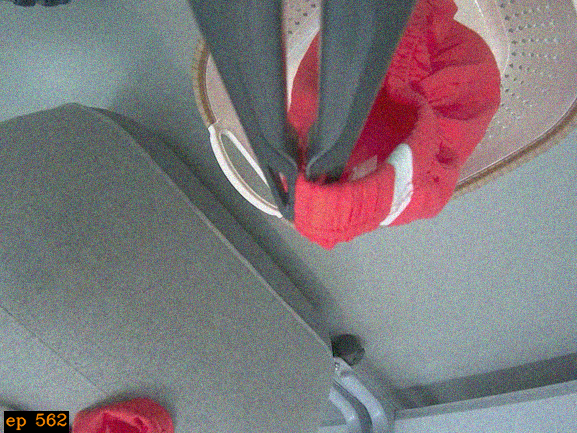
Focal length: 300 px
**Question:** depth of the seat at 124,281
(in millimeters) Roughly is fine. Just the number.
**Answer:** 302

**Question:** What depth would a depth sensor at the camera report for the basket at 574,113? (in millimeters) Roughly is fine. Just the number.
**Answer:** 186

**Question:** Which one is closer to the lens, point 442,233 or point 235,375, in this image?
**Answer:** point 235,375

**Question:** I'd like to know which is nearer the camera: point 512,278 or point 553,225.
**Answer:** point 553,225

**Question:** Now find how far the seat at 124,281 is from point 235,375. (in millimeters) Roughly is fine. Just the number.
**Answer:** 160

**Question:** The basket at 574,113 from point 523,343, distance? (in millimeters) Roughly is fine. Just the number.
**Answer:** 457

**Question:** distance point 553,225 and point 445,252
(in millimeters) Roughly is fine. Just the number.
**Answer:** 144

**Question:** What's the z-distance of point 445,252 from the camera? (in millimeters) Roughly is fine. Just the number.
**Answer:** 436

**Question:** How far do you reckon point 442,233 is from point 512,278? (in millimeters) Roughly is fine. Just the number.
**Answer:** 134

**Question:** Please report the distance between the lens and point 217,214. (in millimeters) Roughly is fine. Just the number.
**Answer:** 441

